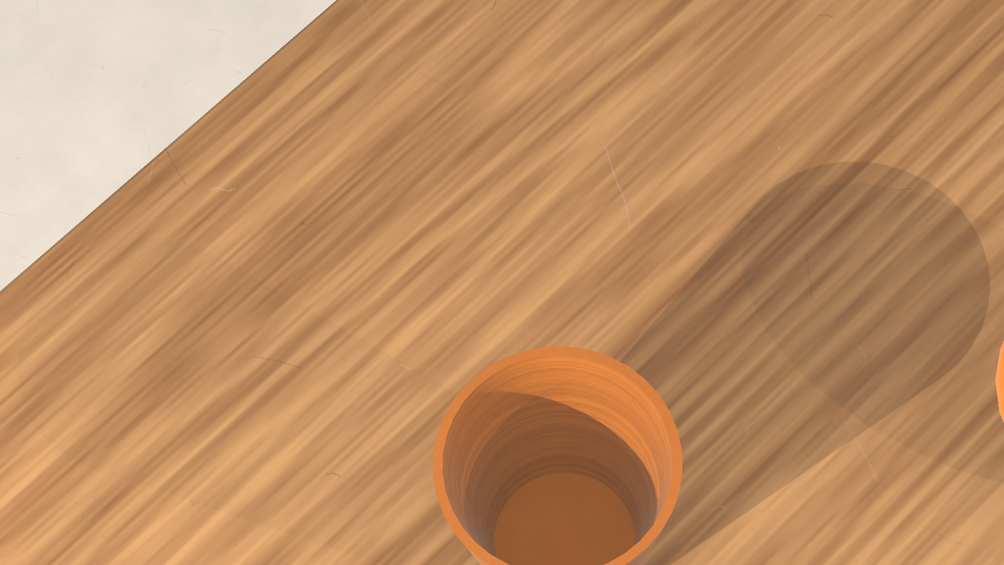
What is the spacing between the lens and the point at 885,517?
2.620 ft

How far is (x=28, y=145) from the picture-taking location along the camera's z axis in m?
1.583

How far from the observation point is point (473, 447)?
75.4 cm

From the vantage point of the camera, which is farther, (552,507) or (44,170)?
(44,170)

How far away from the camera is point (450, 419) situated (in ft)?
2.390

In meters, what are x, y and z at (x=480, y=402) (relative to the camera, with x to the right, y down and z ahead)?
(-0.007, 0.038, 0.741)

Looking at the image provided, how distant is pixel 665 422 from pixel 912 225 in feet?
0.534

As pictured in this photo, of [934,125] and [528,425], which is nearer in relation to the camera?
[528,425]

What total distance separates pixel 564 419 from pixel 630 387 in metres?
0.044

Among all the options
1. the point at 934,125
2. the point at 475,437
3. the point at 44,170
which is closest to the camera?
the point at 475,437

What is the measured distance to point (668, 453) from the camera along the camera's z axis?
0.727 meters

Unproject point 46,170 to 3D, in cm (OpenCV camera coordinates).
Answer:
(-30.4, -7.5, 157.6)

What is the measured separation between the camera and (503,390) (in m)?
0.745

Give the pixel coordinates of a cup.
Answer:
(558, 461)

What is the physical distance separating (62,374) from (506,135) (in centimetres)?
18.1

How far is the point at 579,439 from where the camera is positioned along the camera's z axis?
2.568 feet

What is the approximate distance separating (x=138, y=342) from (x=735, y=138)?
0.227 m

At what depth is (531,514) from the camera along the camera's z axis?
31.54 inches
